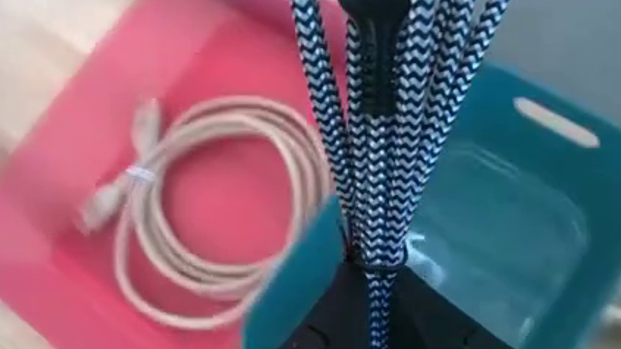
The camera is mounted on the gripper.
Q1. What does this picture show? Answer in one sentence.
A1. A bundled blue-and-white braided cable is held close to the camera by a dark gripper, above a teal bin and a pinkish-red bin that has a coiled white cable in it.

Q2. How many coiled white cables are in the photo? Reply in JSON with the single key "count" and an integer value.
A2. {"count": 1}

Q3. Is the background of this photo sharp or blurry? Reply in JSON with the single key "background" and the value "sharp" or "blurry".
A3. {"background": "blurry"}

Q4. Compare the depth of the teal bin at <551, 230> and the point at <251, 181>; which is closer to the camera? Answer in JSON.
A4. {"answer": "teal bin at <551, 230>"}

